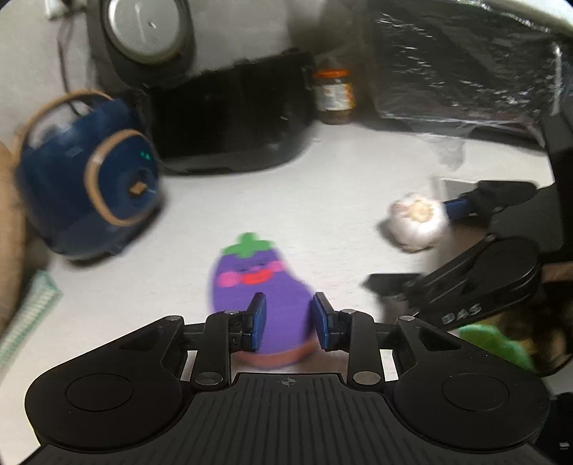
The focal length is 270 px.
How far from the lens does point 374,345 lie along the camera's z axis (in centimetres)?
7.7

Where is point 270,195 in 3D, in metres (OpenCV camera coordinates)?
(-0.022, -0.053, 0.346)

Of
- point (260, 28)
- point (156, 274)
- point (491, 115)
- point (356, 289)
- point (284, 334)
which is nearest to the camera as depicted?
point (284, 334)

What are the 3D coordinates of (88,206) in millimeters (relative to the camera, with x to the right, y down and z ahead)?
(-221, -34, 235)

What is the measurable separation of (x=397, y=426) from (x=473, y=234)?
9.66 inches

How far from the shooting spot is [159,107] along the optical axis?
36.9 centimetres

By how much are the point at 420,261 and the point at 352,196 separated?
12.6 centimetres

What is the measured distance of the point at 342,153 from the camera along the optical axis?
1.332 ft

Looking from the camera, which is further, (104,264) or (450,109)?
(450,109)

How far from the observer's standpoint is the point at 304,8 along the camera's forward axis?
0.461 meters

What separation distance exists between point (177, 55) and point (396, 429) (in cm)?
66.7

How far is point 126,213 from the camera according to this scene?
27.3 centimetres

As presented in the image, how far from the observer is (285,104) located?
1.149 feet

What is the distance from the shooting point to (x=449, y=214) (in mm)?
217

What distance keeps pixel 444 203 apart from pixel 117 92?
1.892 feet

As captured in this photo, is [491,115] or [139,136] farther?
[491,115]

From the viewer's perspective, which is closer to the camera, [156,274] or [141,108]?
[156,274]

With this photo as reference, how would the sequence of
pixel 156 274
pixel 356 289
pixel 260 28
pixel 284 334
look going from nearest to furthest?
pixel 284 334, pixel 356 289, pixel 156 274, pixel 260 28

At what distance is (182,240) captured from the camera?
0.306 metres

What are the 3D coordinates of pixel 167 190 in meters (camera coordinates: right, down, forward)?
(-0.211, -0.080, 0.430)

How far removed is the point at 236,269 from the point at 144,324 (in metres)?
0.120

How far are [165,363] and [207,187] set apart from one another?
1.199 ft

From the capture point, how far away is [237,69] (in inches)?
11.88
